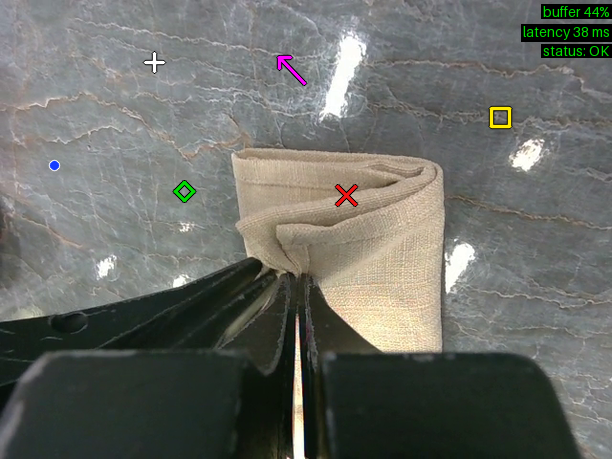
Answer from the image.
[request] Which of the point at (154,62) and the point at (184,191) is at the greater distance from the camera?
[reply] The point at (184,191).
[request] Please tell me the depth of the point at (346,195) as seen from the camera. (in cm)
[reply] 13.8 centimeters.
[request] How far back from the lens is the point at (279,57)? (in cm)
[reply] 14.7 centimeters.
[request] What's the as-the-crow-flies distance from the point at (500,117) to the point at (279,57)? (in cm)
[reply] 8.5 centimeters.
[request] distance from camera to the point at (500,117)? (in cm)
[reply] 12.6 centimeters.
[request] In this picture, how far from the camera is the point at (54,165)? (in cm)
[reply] 23.3 centimeters.
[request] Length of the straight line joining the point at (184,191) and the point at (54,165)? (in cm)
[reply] 10.2 centimeters.
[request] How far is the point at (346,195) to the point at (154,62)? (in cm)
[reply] 11.2 centimeters.
